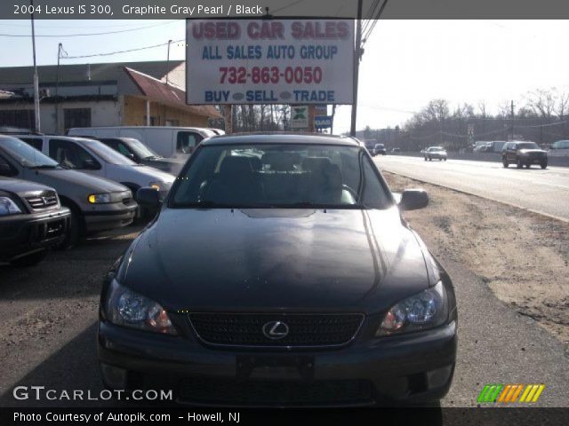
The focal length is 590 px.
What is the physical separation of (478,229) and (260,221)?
7.35 metres

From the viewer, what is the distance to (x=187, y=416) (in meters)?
2.97

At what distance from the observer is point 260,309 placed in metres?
2.76

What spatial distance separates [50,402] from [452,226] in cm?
846

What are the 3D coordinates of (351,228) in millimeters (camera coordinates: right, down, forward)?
(418, 97, 3670)

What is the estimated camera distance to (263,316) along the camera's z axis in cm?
277

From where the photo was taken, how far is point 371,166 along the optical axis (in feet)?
15.3

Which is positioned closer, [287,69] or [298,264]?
[298,264]

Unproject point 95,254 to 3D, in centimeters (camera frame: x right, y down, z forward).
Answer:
(-255, 56, 794)

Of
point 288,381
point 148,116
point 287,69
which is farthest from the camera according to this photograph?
point 148,116

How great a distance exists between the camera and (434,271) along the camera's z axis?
10.5 ft

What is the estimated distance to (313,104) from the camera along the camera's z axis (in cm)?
1948

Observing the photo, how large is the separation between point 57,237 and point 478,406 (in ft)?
15.8

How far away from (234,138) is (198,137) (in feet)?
31.6

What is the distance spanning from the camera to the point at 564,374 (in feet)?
12.6

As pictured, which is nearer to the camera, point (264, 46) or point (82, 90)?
point (264, 46)

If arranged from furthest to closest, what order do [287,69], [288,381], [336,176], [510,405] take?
[287,69] → [336,176] → [510,405] → [288,381]

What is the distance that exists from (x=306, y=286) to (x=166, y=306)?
681 millimetres

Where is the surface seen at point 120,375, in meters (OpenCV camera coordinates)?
(-0.79, 0.78, 2.83)

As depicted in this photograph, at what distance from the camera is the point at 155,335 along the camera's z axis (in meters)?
2.80

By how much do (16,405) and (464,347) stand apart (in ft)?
9.95

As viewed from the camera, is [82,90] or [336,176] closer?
[336,176]

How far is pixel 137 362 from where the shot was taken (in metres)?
2.76
